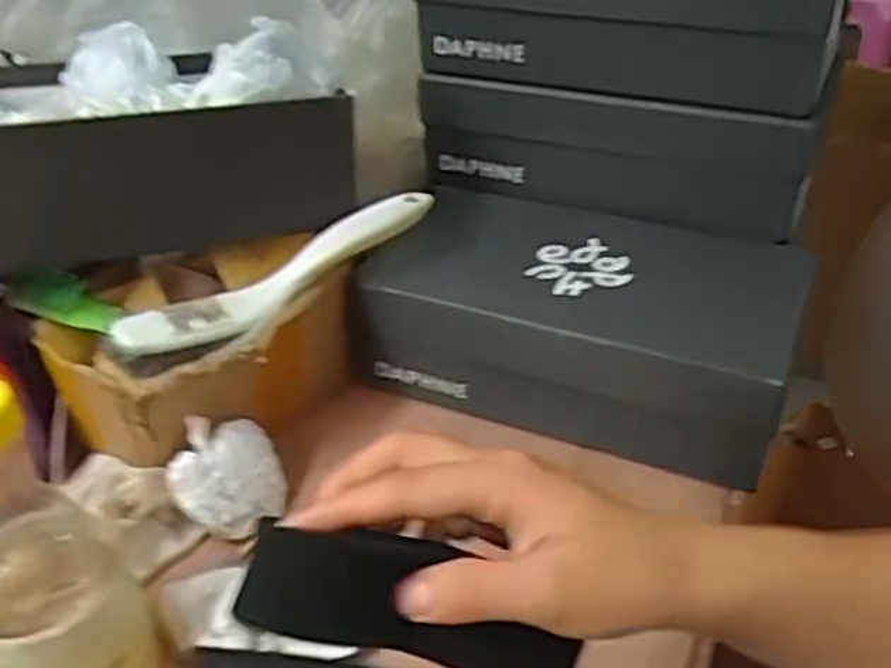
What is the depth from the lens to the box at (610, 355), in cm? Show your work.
Edges: (357, 274), (788, 373)
Real span across the line of sight ≈ 32.3 cm
Apparent span = √((788 − 357)² + (373 − 274)²) = 442 px
Focal length ≈ 890 px
Depth = focal length × real span ÷ apparent span = 890 × 32.3 ÷ 442 = 65.0 cm
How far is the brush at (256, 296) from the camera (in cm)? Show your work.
Edges: (116, 350), (431, 207)
Real span across the line of sight ≈ 22.2 cm
Apparent span = √((431 − 116)² + (350 − 207)²) = 346 px
Depth = focal length × real span ÷ apparent span = 890 × 22.2 ÷ 346 = 57.1 cm
